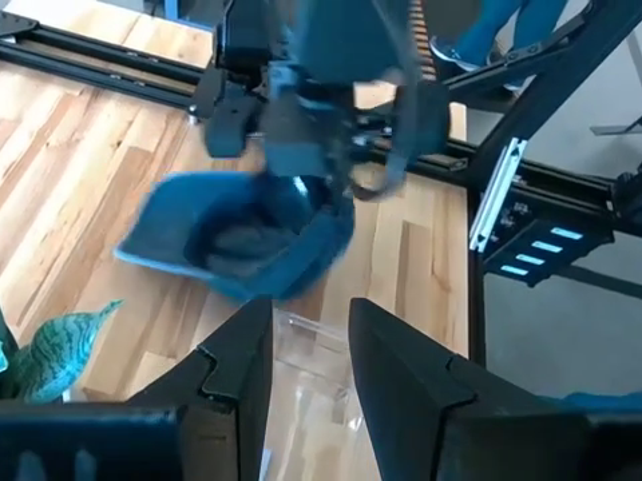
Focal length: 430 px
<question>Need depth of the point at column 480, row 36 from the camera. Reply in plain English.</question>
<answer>2073 millimeters.</answer>
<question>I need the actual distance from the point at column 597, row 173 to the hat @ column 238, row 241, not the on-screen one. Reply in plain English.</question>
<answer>Around 2262 millimeters, point to point.</answer>
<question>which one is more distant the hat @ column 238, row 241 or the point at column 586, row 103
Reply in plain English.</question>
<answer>It's the point at column 586, row 103.</answer>
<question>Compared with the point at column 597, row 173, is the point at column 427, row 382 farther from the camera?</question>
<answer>No.</answer>
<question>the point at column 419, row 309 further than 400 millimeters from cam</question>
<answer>Yes.</answer>
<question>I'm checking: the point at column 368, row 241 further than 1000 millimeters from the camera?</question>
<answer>No.</answer>
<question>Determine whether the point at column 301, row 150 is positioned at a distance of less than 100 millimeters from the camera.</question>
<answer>No.</answer>
